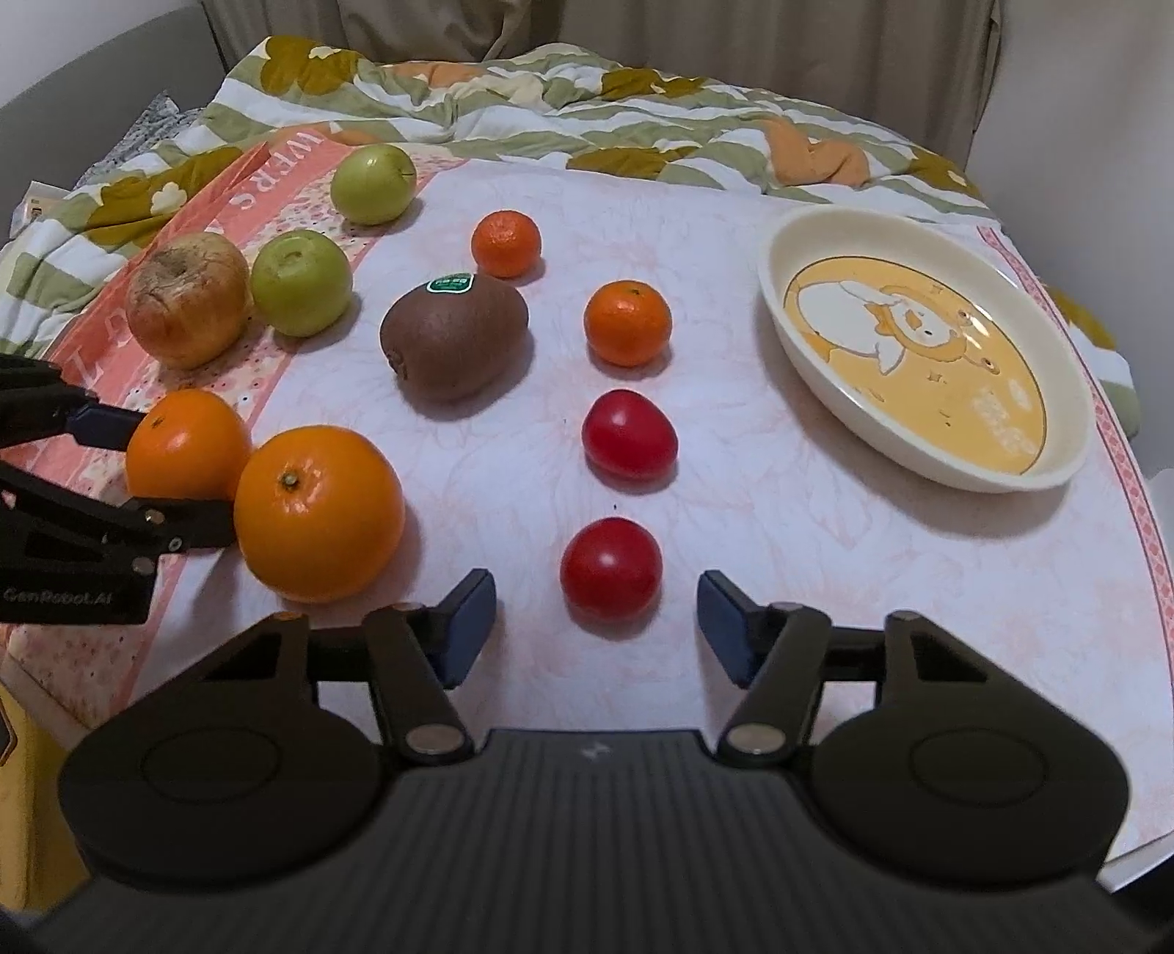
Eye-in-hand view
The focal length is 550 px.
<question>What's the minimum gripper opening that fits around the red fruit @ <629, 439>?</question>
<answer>About 36 millimetres</answer>
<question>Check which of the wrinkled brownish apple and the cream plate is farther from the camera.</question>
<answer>The cream plate</answer>
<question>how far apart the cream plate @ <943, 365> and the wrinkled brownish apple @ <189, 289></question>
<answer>About 382 millimetres</answer>
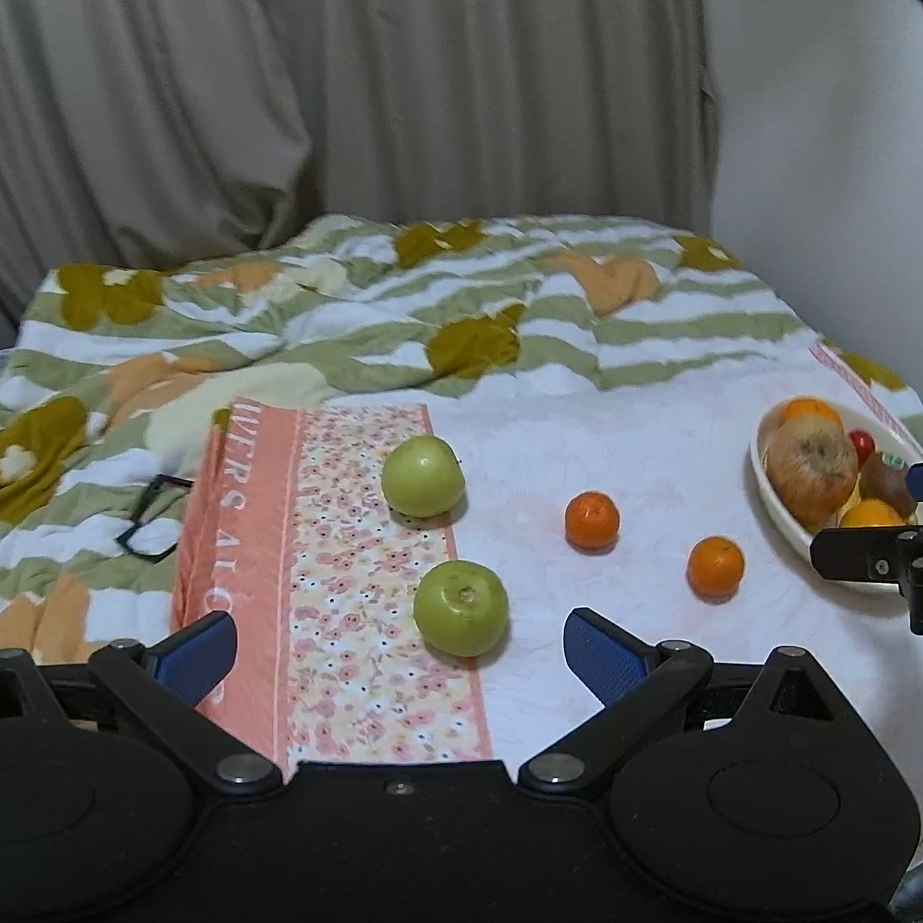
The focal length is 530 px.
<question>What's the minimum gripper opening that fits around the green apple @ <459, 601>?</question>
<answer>About 53 millimetres</answer>
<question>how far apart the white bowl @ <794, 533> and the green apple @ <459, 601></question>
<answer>About 228 millimetres</answer>
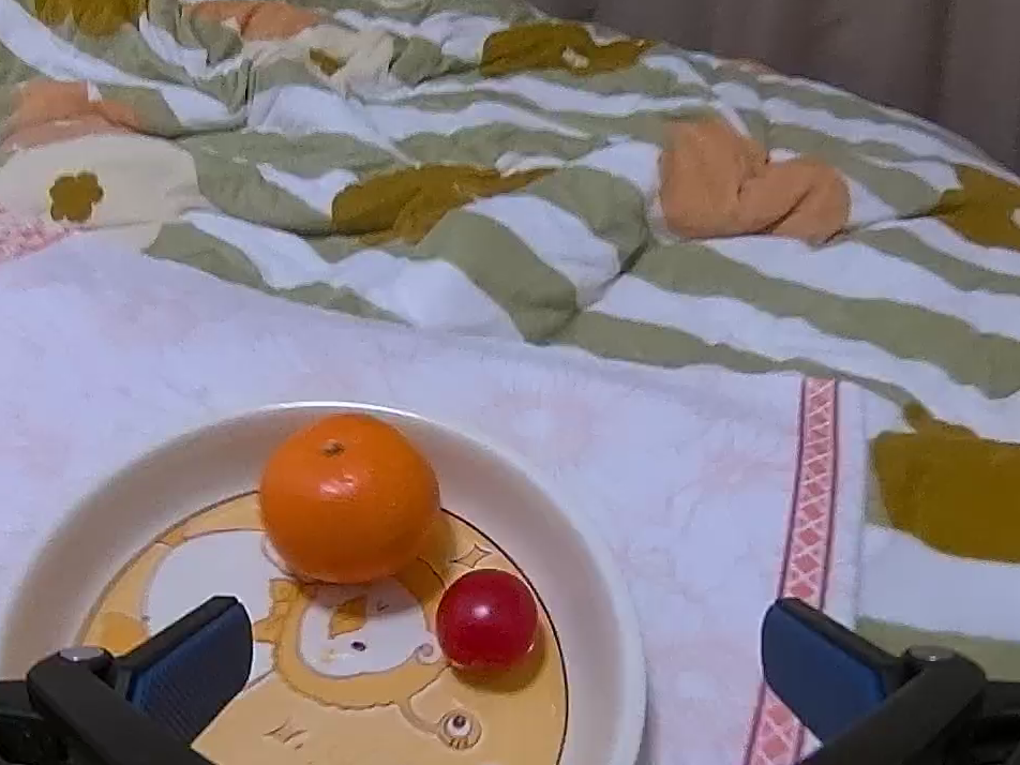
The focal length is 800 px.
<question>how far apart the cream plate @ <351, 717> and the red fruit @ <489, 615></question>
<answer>About 55 millimetres</answer>
